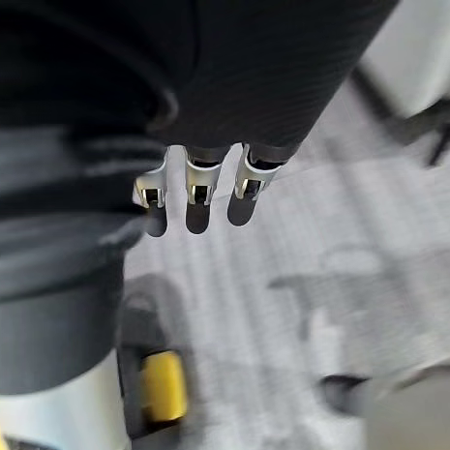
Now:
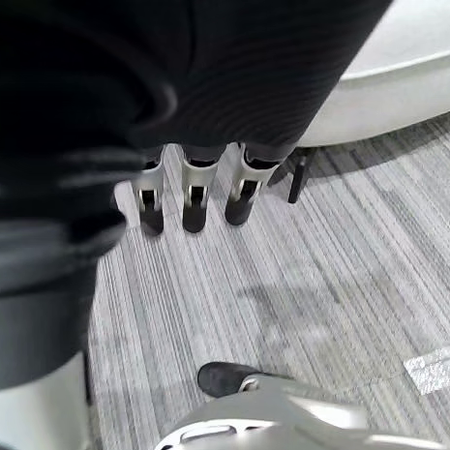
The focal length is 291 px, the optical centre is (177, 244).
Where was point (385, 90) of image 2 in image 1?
out of view
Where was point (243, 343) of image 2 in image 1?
[337, 325]
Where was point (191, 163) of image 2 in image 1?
on the gripper
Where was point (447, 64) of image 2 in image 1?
out of view
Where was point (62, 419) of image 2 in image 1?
on the gripper
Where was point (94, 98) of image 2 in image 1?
on the gripper
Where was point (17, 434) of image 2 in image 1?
on the gripper
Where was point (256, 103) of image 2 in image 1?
on the gripper
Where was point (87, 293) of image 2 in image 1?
on the gripper
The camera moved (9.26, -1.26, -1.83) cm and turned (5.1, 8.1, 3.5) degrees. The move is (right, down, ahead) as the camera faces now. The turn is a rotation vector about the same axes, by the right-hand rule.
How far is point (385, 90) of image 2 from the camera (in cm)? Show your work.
Match in image 1: out of view, so can't triangulate
Depth: about 35.7 cm
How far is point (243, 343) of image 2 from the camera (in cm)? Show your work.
Match in image 1: (337, 325)
Lens distortion: small
With the camera's turn undone = (337, 325) rotated by (-5.1, -8.1, -3.5) degrees = (295, 339)
Disparity in x = 295 - 243 = 52 px
Pixels from centre = 295 - 177 = 118 px
Depth = (focal length * move right - pixels from centre * move ahead) / disparity = (291 * 9.26 - 118 * (-1.83)) / 52 = (2694.66 - (-215.94)) / 52 = 2910.6 / 52 = 56.0 cm
